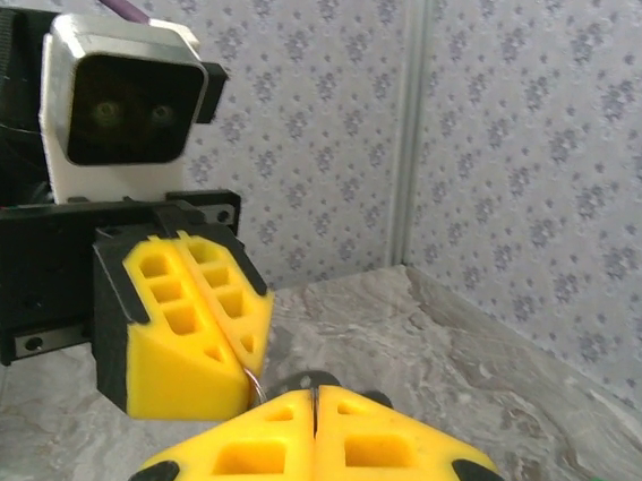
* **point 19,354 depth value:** 0.17 m.
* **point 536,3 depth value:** 0.63 m.
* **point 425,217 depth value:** 0.91 m.
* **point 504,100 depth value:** 0.70 m.
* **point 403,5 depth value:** 0.80 m.
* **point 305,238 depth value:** 0.88 m.
